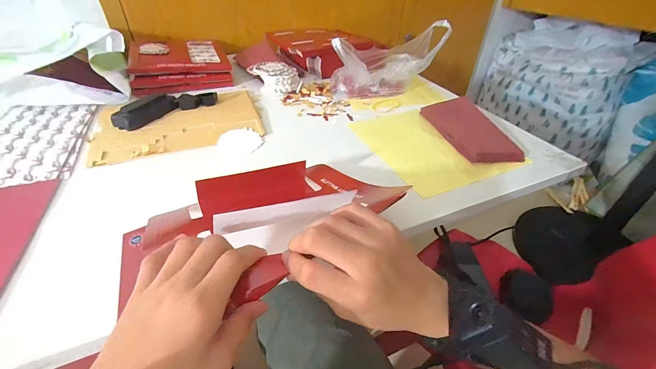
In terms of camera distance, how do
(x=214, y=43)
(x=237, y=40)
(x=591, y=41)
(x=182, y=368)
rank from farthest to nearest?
(x=591, y=41), (x=237, y=40), (x=214, y=43), (x=182, y=368)

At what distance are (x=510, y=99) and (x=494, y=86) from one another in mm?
90

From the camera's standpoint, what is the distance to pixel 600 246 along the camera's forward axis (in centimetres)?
107.3

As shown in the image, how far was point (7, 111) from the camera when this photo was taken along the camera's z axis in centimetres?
54.1

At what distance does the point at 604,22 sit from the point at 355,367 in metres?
1.33

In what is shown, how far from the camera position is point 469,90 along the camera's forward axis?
4.558ft

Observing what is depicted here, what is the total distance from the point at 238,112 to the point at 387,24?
697mm

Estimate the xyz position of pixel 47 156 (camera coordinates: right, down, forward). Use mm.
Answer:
(-409, -41, 433)

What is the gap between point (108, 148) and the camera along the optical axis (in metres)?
0.45

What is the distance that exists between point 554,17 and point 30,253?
1.61 metres

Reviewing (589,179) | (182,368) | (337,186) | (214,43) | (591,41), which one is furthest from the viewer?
(589,179)

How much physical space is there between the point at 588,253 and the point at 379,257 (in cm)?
124.0

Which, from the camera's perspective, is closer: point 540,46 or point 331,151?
point 331,151

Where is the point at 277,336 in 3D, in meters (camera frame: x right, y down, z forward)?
(-0.060, 0.181, 0.353)

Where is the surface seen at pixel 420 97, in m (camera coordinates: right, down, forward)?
(0.201, -0.188, 0.642)

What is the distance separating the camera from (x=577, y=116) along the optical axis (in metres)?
1.09

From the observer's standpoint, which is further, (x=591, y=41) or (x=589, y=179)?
(x=589, y=179)

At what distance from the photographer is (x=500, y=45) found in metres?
1.27

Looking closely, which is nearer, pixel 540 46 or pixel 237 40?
pixel 237 40

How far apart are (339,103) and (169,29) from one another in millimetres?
518

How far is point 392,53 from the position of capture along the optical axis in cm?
66.1

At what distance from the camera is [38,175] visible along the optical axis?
1.317 ft

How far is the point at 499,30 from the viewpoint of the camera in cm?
126.4
